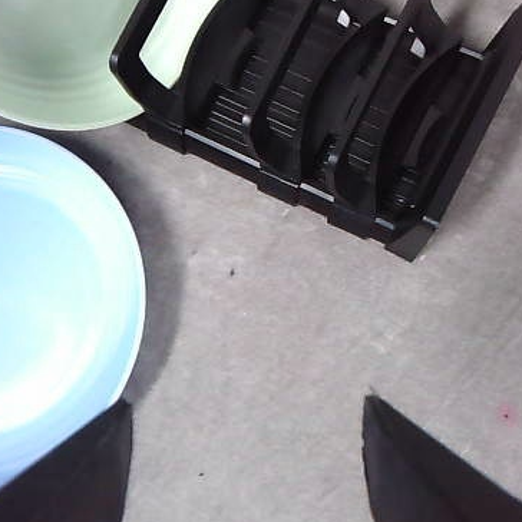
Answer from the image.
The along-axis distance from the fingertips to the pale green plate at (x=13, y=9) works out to 23.4 centimeters.
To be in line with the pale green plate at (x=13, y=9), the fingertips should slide 11.2 centimeters left.
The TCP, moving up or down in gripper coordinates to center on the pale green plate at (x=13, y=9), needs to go 7.4 centimeters up.
